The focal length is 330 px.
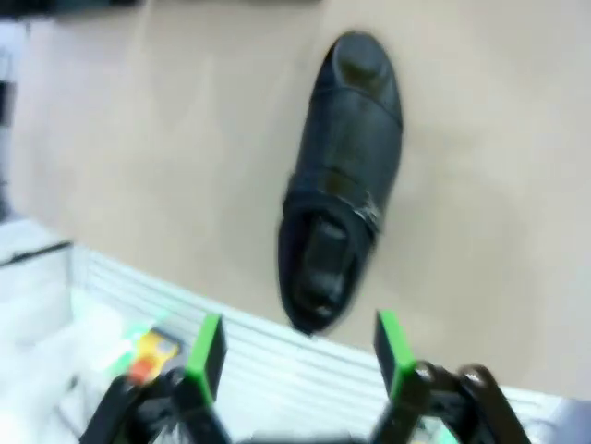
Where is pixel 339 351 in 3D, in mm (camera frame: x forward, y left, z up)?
(517, -73, -199)

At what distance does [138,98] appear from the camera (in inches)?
14.24

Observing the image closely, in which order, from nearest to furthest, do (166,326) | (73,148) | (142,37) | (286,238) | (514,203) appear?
(286,238)
(514,203)
(142,37)
(73,148)
(166,326)

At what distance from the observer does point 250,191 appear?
34.9 cm

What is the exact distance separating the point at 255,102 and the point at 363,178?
15.2cm

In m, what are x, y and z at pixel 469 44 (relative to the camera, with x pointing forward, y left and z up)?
(0.260, -0.170, 0.177)

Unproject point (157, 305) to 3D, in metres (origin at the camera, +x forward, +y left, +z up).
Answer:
(0.600, 0.264, -0.150)

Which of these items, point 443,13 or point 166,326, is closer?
point 443,13

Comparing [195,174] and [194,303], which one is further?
[194,303]

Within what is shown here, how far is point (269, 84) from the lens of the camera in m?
0.320

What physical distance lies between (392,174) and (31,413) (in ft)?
2.053

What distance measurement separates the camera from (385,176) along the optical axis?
0.268m

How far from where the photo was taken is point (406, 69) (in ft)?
0.929

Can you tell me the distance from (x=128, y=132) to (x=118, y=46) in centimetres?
12.3

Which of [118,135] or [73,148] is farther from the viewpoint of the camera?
[73,148]

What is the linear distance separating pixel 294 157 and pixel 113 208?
0.846 feet

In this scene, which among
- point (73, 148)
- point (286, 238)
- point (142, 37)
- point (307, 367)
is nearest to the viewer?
point (286, 238)

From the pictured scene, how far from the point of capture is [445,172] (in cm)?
29.6

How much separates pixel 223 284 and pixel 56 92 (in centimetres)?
39.7

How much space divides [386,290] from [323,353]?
24.2 centimetres

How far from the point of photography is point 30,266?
27.50 inches

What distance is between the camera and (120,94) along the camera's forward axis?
1.204ft

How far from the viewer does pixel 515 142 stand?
270mm
